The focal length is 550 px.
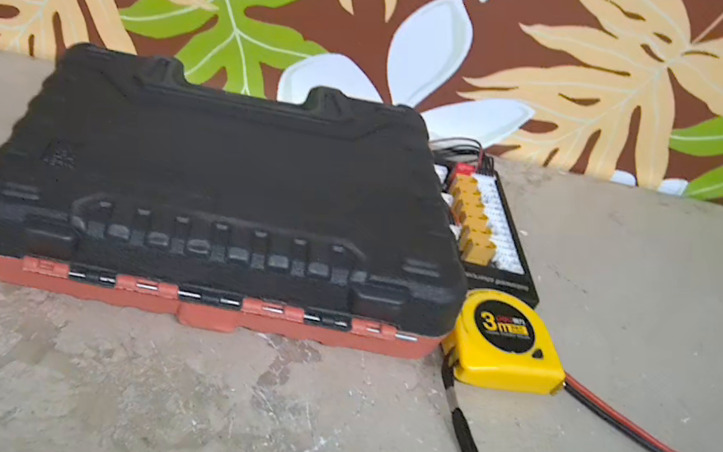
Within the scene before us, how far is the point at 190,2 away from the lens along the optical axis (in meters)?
0.483

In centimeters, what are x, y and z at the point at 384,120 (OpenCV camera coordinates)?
(1.1, -6.8, 41.1)

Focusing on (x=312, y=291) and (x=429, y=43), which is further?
(x=429, y=43)

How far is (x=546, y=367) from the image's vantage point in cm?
33.2

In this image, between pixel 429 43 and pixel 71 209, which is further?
pixel 429 43

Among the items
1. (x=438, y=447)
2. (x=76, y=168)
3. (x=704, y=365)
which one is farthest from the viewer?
(x=704, y=365)

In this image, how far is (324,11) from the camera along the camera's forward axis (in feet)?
1.643

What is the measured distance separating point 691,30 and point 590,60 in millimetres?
70

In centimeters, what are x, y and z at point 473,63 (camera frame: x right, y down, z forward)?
(8.9, -12.9, 53.8)

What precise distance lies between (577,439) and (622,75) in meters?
0.331

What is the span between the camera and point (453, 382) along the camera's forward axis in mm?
317

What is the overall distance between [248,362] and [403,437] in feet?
0.291

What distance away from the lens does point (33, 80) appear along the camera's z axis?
42.9 centimetres

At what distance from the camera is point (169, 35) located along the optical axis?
497mm

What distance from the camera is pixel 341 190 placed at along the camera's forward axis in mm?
335

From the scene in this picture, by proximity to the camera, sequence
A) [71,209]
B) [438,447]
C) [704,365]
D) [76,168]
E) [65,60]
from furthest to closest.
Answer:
[704,365]
[65,60]
[438,447]
[76,168]
[71,209]

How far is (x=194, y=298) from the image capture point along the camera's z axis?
27.8cm

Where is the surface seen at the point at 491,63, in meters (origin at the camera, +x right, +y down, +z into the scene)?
(0.104, -0.128, 0.540)

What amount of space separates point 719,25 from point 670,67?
1.50 inches

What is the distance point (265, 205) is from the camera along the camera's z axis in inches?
11.98

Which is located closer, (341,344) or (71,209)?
(71,209)

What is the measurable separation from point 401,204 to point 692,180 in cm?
39.2

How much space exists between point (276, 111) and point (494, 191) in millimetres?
183
